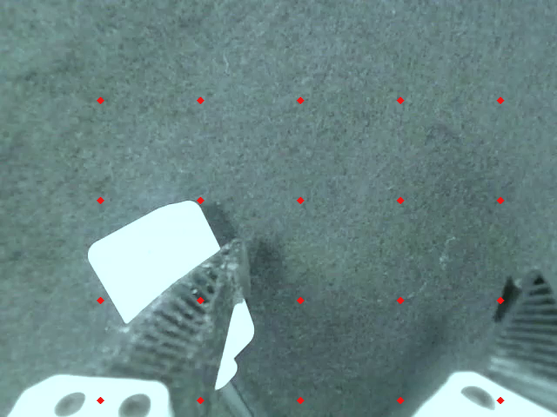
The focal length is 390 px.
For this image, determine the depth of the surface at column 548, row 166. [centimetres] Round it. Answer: About 15 cm from the camera.
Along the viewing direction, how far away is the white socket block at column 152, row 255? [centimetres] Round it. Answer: It's 13 cm away.
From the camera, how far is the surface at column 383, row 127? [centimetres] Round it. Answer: It's about 14 cm away.
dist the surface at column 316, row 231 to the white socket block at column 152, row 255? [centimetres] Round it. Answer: Around 5 cm, point to point.
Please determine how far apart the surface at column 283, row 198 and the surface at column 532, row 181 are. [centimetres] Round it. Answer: 9 cm or so.
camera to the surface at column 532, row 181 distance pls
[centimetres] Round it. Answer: Around 15 cm.
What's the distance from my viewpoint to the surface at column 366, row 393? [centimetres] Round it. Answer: The depth is 14 cm.
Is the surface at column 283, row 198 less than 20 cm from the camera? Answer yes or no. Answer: yes
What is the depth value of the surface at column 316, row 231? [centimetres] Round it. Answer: Looks like 13 cm.
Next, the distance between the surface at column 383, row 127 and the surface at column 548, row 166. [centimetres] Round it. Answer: It comes to 7 cm.
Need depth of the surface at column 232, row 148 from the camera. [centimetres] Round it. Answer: It's roughly 13 cm from the lens.
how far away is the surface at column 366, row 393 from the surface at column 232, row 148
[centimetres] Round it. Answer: The distance is about 10 cm.
